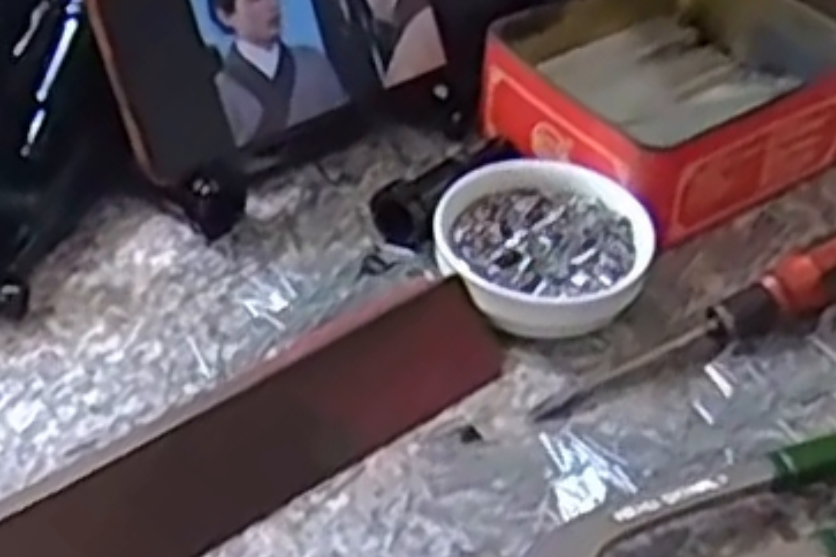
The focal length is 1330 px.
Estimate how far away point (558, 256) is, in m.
0.443
